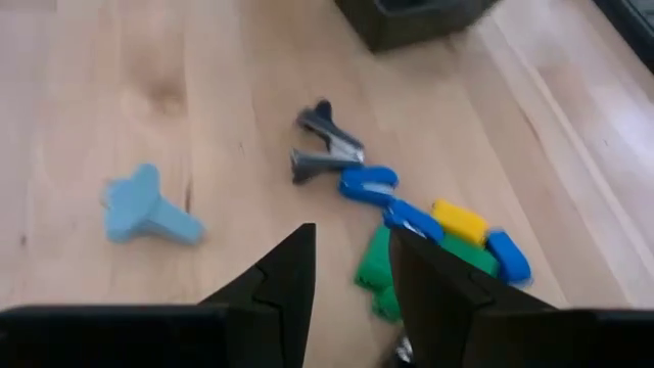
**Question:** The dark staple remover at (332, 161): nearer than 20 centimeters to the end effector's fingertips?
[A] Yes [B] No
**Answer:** [A] Yes

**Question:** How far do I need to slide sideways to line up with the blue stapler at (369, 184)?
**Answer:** Right 1.8 centimeters.

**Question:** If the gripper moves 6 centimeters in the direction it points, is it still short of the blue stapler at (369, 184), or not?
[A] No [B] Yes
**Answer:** [B] Yes

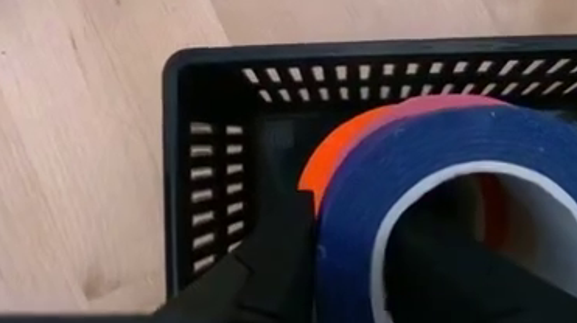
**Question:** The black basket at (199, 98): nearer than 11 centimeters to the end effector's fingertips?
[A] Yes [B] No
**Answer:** [A] Yes

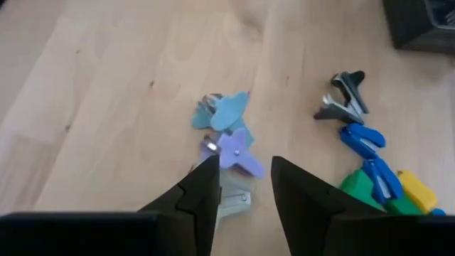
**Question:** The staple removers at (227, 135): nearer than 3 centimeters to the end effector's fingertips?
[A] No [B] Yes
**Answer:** [A] No

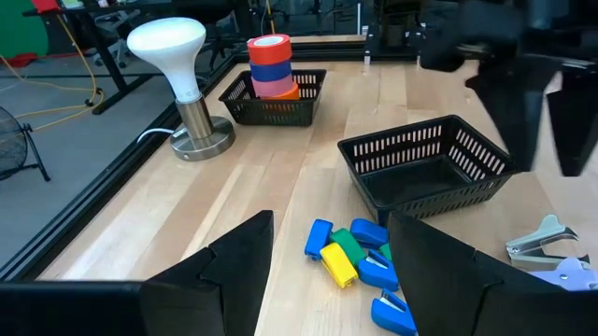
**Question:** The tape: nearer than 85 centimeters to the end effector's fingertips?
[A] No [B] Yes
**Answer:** [B] Yes

